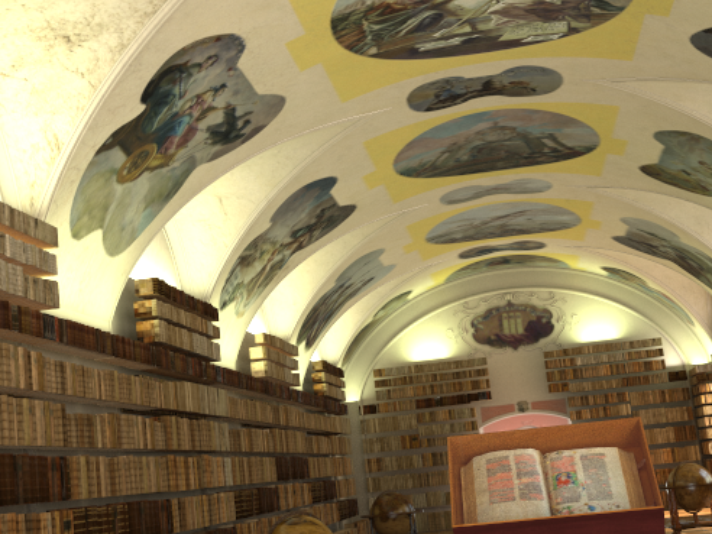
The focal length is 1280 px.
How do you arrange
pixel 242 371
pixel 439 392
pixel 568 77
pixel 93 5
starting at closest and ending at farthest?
pixel 93 5
pixel 568 77
pixel 242 371
pixel 439 392

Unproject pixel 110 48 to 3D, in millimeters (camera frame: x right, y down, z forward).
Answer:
(-2631, -2344, 13581)

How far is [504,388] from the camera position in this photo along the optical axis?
38.8m

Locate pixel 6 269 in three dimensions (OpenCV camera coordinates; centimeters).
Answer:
(-348, 3, 1265)

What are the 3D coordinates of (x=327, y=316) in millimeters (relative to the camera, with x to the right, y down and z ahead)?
(-722, 1236, 32531)

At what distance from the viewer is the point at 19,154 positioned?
1429cm

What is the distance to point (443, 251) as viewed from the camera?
112 ft

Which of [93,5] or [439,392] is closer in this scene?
[93,5]

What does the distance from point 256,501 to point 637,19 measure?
1123 cm

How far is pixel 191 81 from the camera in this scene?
15.3 m

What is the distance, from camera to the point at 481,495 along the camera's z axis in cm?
801

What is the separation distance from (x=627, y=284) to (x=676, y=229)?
33.2 feet

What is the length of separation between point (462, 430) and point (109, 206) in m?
23.4

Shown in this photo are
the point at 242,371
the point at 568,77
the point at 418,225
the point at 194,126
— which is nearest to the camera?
the point at 194,126

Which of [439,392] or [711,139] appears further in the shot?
[439,392]

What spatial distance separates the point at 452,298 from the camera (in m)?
39.4

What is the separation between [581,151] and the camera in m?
24.3

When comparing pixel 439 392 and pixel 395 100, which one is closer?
pixel 395 100

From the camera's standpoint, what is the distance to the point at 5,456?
12.1 m

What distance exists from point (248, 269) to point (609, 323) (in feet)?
59.0

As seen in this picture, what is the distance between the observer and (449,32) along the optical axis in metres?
17.3

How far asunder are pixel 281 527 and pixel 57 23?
20.8ft

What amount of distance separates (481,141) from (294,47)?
7.95 meters
